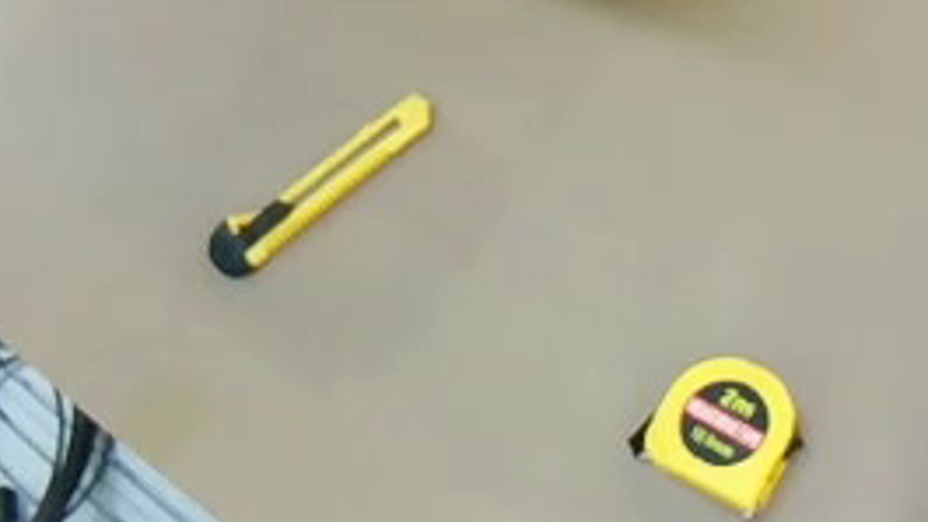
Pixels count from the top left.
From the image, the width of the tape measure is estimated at 6 cm.
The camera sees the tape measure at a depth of 53 cm.
